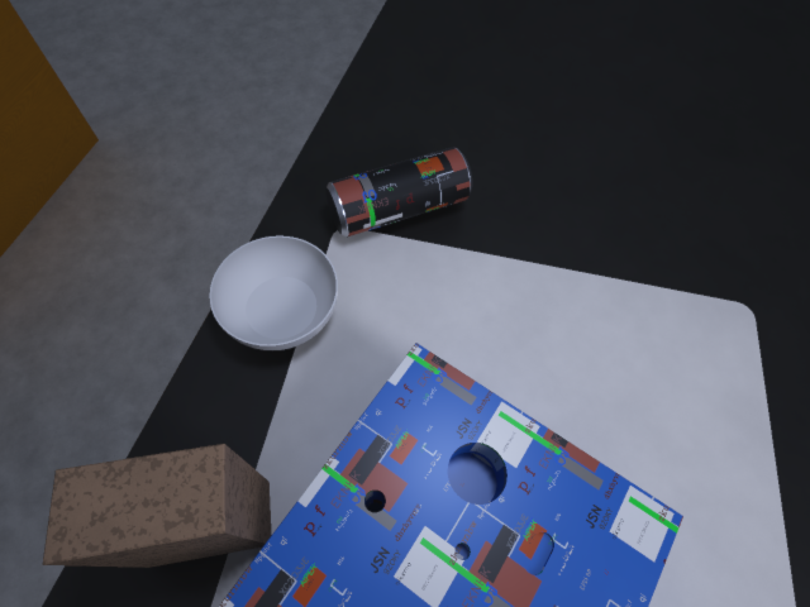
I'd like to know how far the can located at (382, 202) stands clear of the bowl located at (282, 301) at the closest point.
3.4 cm

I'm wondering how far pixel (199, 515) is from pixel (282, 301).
22.7 cm

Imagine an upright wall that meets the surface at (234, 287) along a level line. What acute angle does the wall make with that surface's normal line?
50°

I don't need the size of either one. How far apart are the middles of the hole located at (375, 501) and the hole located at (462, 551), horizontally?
6.1 cm

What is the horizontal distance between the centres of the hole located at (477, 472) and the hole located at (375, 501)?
6.8 cm

